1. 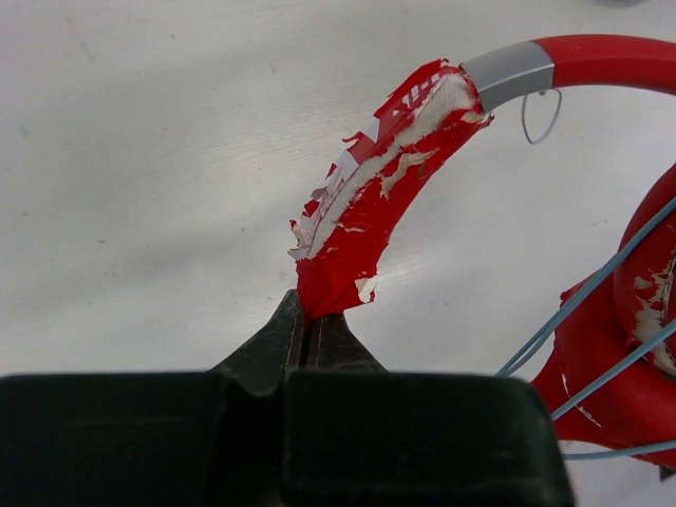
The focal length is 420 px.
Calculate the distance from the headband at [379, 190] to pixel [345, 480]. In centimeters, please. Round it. approximately 8 cm
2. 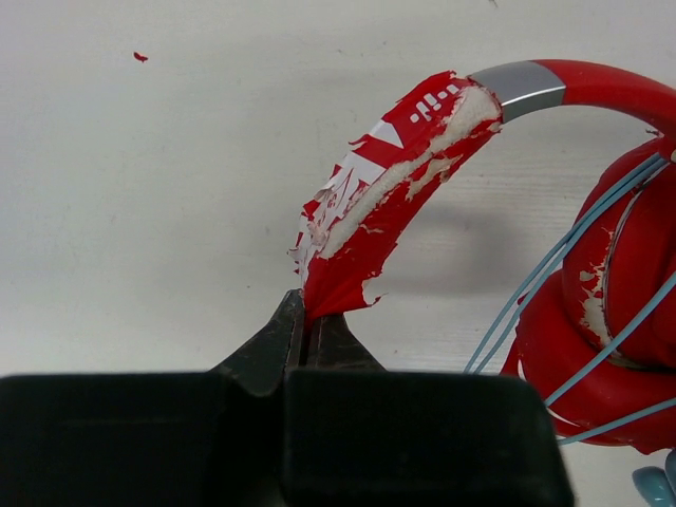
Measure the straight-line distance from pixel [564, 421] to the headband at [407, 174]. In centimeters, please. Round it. approximately 13 cm
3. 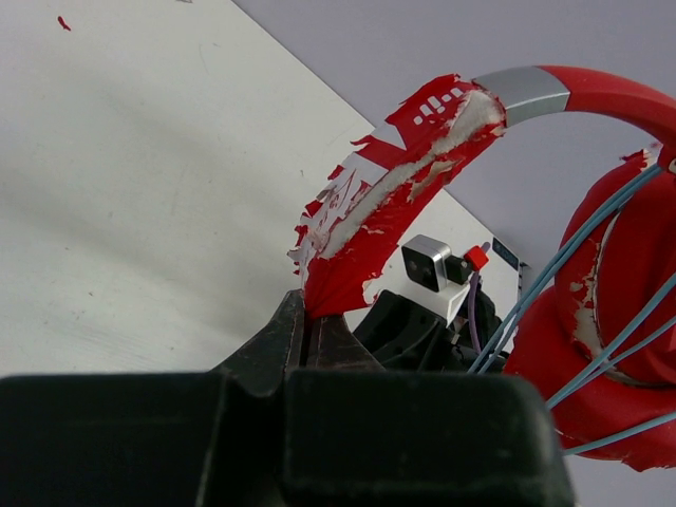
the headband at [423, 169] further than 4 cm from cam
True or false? true
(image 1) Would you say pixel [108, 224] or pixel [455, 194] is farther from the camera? pixel [455, 194]
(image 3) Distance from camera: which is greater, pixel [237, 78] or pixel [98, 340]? pixel [237, 78]
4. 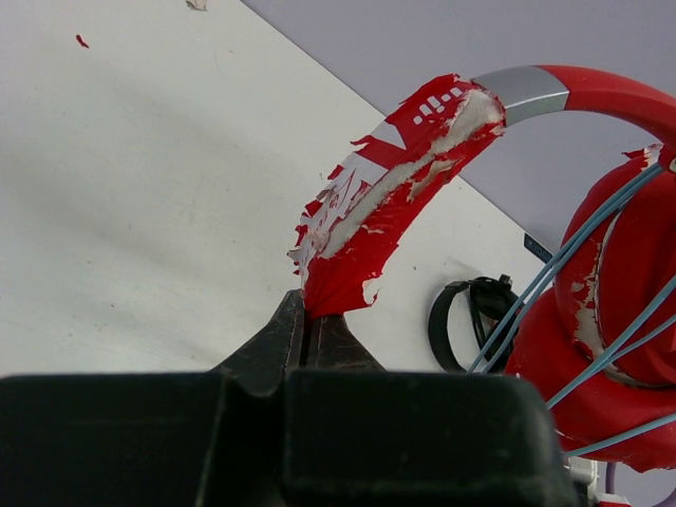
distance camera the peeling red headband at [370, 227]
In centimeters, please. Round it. approximately 11 cm
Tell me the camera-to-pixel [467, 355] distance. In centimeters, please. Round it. approximately 68 cm
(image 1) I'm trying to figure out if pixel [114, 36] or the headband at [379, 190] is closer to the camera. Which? the headband at [379, 190]
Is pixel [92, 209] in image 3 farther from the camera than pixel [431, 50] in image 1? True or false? true
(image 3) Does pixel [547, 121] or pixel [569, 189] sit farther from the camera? pixel [569, 189]
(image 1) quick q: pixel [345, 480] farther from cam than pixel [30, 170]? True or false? false
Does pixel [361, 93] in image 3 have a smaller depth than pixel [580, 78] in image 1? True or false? false
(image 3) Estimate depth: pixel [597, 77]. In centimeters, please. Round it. approximately 10 cm
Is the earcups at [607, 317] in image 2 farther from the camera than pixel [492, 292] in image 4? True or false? false
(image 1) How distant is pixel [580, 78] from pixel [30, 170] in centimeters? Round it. approximately 30 cm
